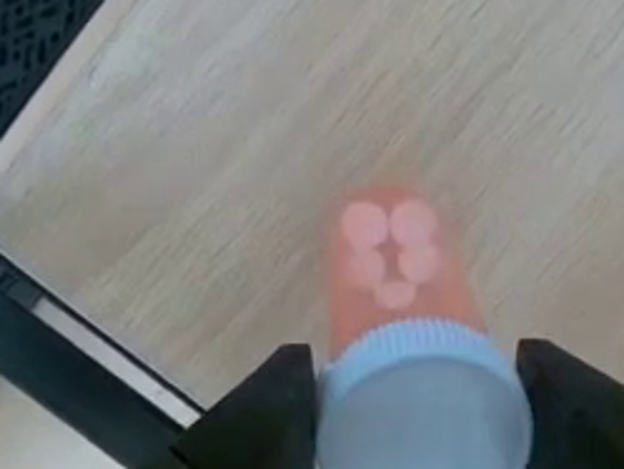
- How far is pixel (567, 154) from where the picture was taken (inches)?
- 6.1 inches.
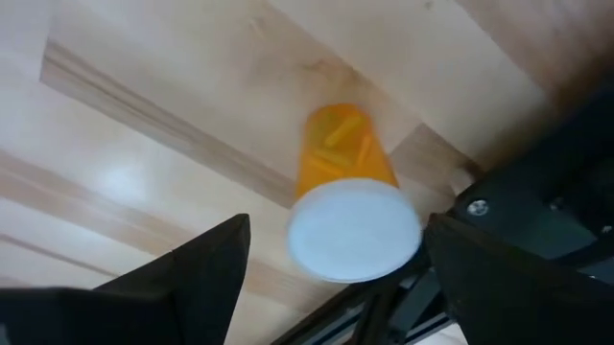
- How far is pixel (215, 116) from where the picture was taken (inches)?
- 5.9 inches.
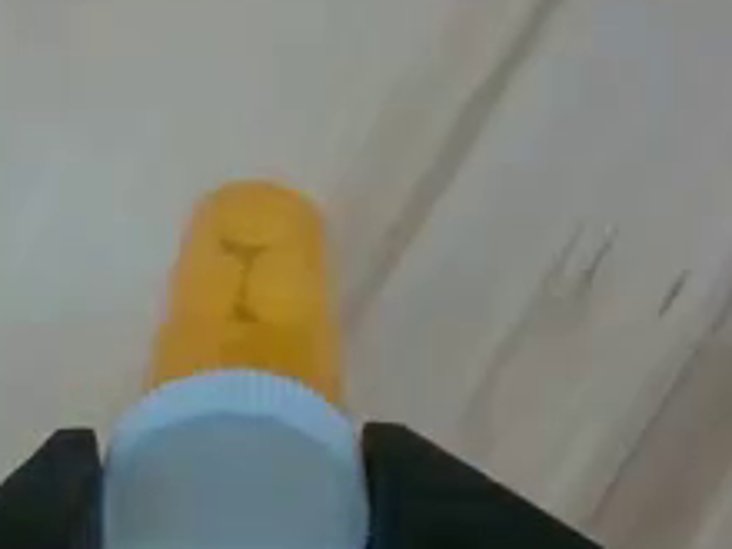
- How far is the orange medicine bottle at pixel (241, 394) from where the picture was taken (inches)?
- 3.7 inches.
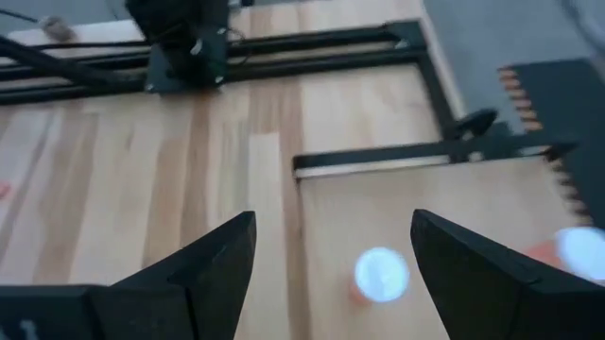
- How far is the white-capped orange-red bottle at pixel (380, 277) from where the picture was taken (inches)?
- 5.9 inches.
